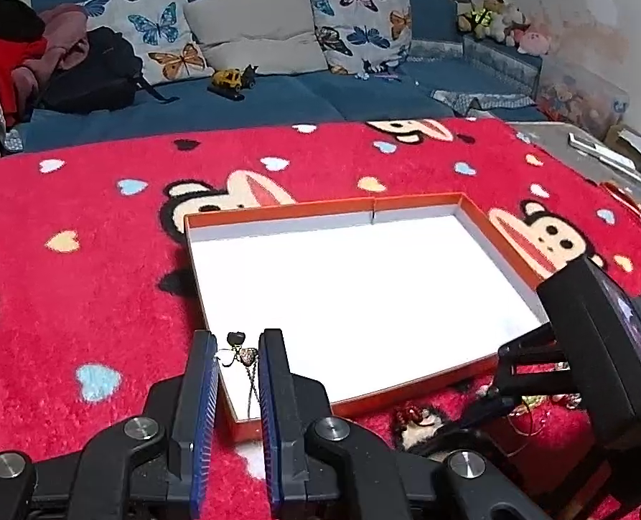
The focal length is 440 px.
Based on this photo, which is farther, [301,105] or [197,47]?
[197,47]

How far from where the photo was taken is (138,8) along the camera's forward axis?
1407 mm

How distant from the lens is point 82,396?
0.250m

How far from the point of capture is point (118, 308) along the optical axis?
0.310 metres

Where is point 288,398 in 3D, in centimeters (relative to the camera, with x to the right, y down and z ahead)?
(-0.6, 2.9, 9.1)

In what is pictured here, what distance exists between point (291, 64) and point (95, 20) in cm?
82.8

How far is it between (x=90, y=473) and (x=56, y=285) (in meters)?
0.304

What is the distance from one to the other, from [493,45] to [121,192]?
229.6 cm

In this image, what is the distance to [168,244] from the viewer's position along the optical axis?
371mm

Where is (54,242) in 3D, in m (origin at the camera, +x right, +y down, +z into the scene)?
(-0.239, -0.013, 0.347)

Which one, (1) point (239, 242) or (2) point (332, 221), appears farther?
(2) point (332, 221)

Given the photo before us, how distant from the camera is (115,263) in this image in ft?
1.128

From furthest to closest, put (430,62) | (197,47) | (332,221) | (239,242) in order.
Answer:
(430,62)
(197,47)
(332,221)
(239,242)

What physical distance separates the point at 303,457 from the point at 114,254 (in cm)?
32.7

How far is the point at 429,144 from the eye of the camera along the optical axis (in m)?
0.611

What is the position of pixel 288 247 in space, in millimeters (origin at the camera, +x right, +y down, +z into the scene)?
(-28, -11, 390)

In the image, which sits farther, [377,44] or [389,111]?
[377,44]

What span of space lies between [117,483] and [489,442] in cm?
28.1

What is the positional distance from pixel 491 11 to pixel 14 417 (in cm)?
263.9

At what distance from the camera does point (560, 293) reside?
0.168 metres

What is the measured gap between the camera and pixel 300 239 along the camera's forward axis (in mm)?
400

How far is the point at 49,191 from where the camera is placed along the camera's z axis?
400 millimetres

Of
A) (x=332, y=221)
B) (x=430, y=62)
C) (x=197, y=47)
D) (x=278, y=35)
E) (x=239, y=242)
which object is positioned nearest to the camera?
(x=239, y=242)
